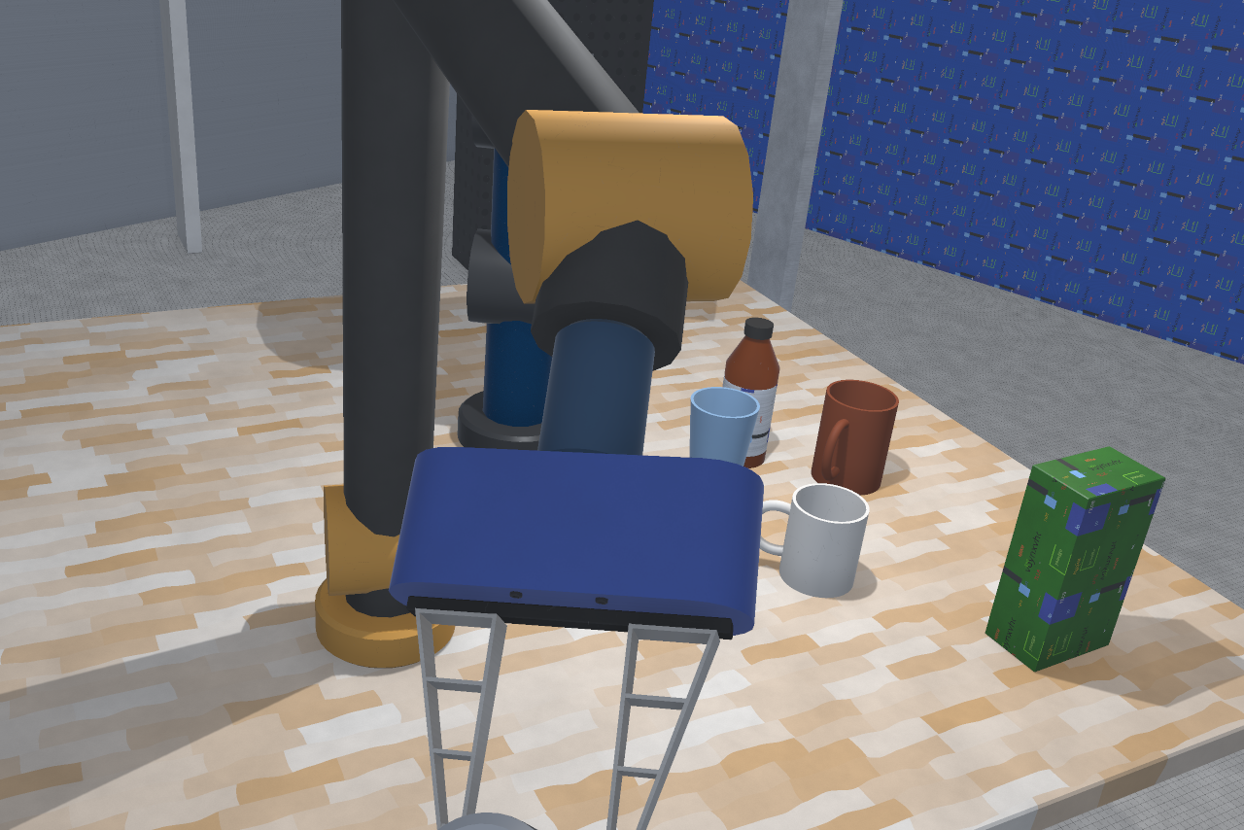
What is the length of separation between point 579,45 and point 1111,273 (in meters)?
4.124

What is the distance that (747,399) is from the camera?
122.5cm

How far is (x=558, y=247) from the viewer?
0.512 m

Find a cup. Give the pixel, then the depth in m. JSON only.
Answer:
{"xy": [722, 430], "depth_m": 1.181}

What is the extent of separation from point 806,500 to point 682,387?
1.255 feet

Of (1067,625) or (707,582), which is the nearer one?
(707,582)

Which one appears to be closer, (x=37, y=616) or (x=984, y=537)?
(x=37, y=616)

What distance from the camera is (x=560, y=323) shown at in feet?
1.705

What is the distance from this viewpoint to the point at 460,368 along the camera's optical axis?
1.461m

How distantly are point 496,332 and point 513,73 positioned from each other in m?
0.665

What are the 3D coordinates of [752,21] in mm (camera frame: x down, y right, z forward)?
(-1614, 537, 4902)

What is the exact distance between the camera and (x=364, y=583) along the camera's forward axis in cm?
92.5

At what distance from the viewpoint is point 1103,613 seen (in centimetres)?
104.1

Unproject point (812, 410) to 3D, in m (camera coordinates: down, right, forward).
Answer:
(-0.005, 0.230, 1.449)

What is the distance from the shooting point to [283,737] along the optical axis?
2.865 ft

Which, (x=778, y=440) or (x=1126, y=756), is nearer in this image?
(x=1126, y=756)

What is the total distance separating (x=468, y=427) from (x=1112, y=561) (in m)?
0.638

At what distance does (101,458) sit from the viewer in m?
1.197
